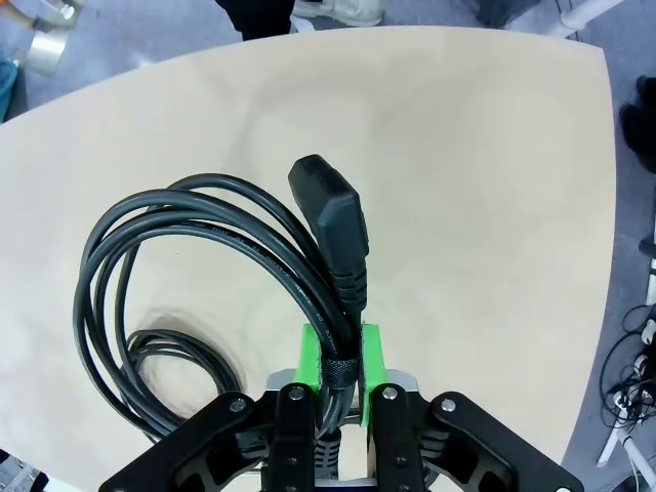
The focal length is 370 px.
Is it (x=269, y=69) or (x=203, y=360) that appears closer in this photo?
(x=269, y=69)

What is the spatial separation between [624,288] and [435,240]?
1.27 m

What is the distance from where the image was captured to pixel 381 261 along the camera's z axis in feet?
0.97

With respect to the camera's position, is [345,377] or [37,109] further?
[37,109]

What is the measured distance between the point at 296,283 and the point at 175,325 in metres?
0.25

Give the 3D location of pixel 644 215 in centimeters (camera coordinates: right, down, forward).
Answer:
(112.5, -14.5, 98.7)

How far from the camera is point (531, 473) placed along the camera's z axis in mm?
73

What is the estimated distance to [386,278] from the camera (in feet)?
0.98

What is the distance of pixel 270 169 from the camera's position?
290mm

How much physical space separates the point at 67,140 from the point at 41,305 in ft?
0.69

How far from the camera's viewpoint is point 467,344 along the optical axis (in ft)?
1.00

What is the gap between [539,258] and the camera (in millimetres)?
278

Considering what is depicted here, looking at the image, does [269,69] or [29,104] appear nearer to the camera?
[269,69]

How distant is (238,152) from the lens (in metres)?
0.29

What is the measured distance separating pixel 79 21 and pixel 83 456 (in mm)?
1556

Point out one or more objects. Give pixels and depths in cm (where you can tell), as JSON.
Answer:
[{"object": "cable coil", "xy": [204, 277]}, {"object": "plug", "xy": [333, 220], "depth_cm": 11.8}]

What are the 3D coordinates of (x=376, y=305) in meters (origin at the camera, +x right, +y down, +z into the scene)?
(0.039, 0.041, 0.306)

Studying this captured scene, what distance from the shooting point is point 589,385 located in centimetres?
117.1
